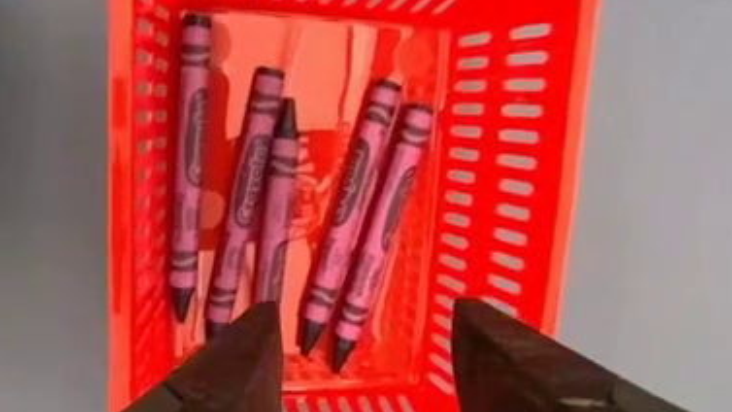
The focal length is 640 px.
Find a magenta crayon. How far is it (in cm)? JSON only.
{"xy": [360, 171], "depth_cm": 19.8}
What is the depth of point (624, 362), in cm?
24.4
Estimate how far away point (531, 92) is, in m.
0.170
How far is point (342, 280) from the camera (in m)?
0.204
